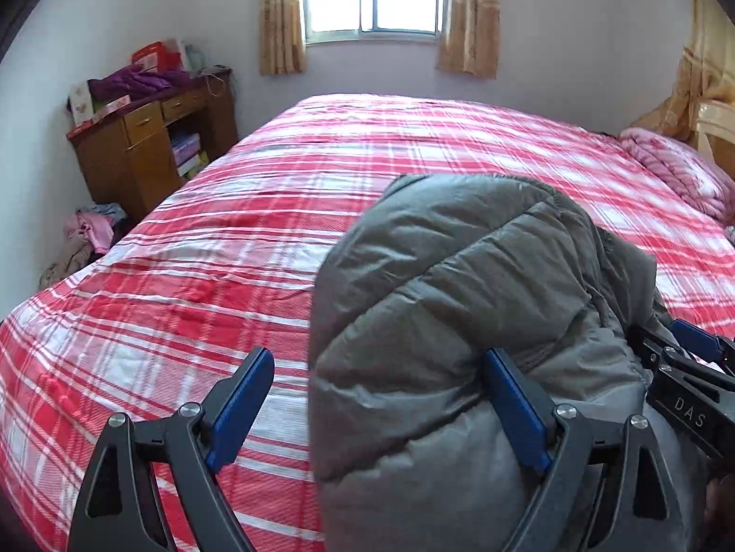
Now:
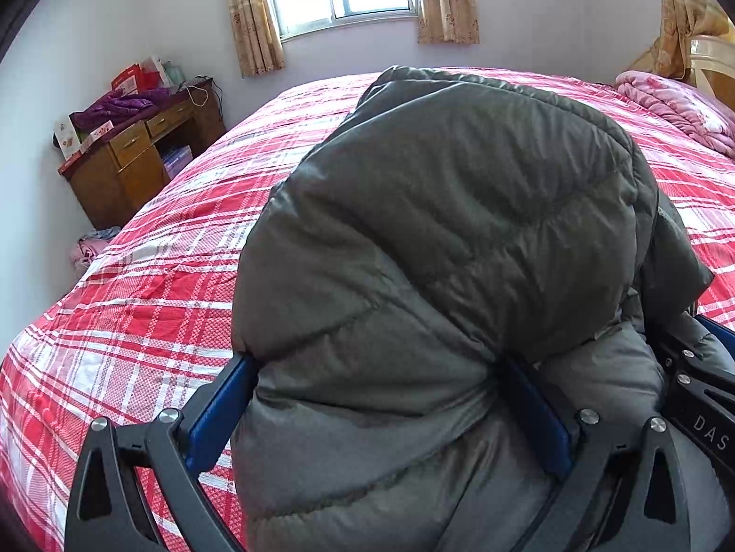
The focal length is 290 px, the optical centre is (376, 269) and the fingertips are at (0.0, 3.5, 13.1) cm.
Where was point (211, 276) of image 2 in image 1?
[267, 291]
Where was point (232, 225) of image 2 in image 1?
[281, 244]
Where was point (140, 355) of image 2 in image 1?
[195, 358]
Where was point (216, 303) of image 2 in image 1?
[276, 318]
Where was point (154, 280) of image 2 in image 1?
[202, 285]
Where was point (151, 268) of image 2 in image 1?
[195, 271]
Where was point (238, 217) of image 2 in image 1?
[286, 236]
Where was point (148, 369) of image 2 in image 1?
[207, 373]
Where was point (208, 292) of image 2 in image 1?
[266, 306]
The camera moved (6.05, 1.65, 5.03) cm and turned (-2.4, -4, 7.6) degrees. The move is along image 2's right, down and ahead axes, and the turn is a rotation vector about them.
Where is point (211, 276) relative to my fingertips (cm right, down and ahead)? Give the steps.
Match in image 1: (267, 291)
Lens distortion: too large to triangulate
Depth ≈ 22.7 cm
Right of the camera ≈ -14.5 cm
Down from the camera ≈ 0.7 cm
From the fingertips = (right, down, depth) - fingertips = (-14.5, 0.7, 22.7) - (0.0, 3.5, 13.1) = (-14.5, -2.8, 9.6) cm
Is that point where the fingertips would close? no
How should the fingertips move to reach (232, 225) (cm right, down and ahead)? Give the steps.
Match in image 1: (281, 244)
Lens distortion: too large to triangulate
Depth ≈ 27.4 cm
Right of the camera ≈ -15.1 cm
Down from the camera ≈ -4.5 cm
From the fingertips = (right, down, depth) - fingertips = (-15.1, -4.5, 27.4) - (0.0, 3.5, 13.1) = (-15.1, -8.0, 14.3) cm
Is that point where the fingertips would close? no
